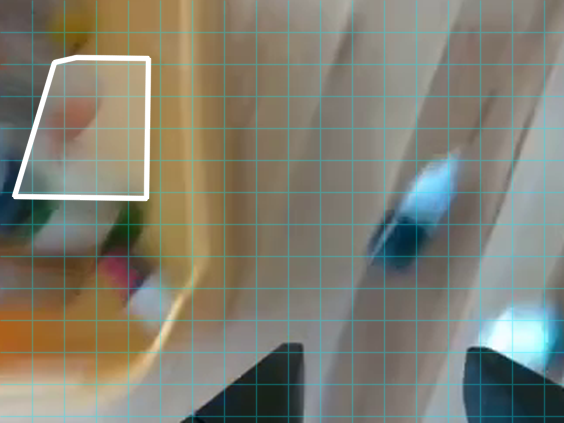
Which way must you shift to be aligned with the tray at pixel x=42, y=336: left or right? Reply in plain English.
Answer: Left, that's it.
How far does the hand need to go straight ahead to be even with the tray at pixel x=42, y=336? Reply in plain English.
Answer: Approx. 0.124 m.
